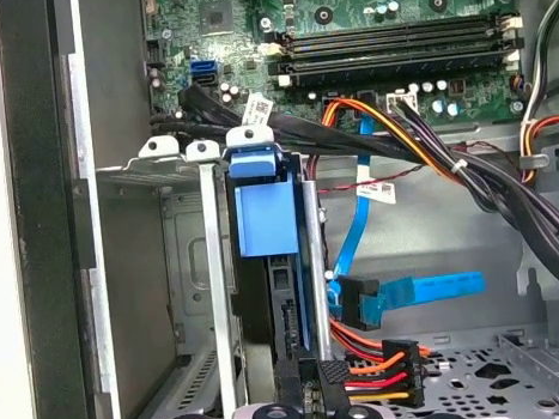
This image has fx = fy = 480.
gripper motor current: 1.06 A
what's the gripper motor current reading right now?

1.06 A

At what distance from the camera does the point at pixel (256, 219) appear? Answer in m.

around 0.17 m

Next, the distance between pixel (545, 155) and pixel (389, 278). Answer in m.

around 0.12 m

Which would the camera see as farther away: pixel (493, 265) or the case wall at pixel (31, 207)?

pixel (493, 265)

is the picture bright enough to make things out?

yeah, it's well lit and most things are easy to see, though it's a bit soft.

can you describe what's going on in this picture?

it's a view into an open metal computer case, with a green circuit board along the top and bundles of black and colored wires running across. a bright blue plastic piece sits on a drive holder in the middle, and a flat blue cable hangs to the right of it. part of what looks like a dark gripper shows at the bottom edge.

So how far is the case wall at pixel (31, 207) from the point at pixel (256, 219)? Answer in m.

around 0.08 m

